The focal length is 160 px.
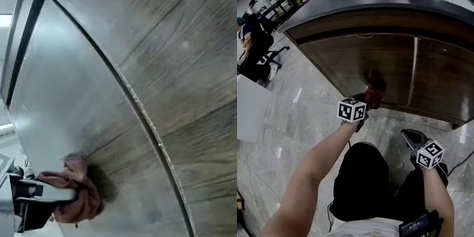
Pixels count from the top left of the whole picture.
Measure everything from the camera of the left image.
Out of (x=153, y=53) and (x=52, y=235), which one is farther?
(x=52, y=235)

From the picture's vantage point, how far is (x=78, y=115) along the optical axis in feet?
0.91

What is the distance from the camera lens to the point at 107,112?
0.24 meters

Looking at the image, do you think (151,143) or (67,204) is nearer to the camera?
(151,143)

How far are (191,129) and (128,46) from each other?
11.3cm

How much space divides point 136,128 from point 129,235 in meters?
0.18

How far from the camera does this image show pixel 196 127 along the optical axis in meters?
0.17

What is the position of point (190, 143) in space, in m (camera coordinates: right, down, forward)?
(0.075, 0.023, 0.177)

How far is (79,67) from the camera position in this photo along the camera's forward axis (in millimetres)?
257

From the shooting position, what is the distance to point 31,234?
1139mm

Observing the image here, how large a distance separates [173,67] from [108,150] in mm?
138

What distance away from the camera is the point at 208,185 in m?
0.17

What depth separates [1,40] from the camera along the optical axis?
234.1cm

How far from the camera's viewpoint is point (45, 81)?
0.32m

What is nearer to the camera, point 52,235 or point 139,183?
point 139,183

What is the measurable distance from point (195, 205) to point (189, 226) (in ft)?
0.10

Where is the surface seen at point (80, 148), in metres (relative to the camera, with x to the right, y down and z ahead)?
(-0.066, 0.051, 0.285)
